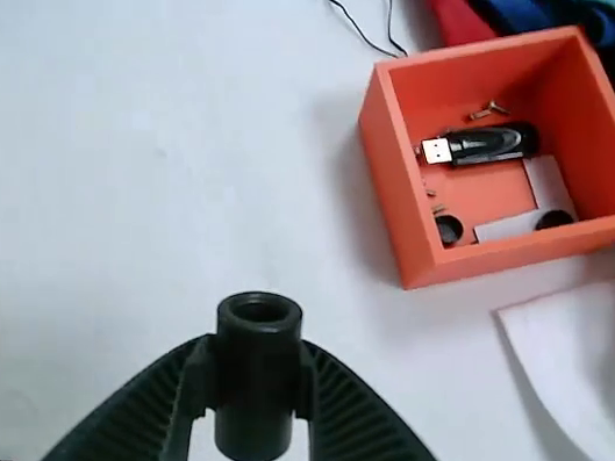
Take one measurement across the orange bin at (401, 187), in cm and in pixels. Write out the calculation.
Physical span ~ 10.5 cm
Edge pixels: (477, 43), (523, 265)
Apparent span = sqrt((523 - 477)**2 + (265 - 43)**2) = 227 px
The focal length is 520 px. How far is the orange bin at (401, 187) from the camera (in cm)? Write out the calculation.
Depth = focal length * physical span / apparent span = 520 * 10.5 / 227 = 24.1 cm
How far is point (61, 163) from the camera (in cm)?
28.3
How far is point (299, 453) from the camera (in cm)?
24.1
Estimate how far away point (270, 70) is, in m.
0.297
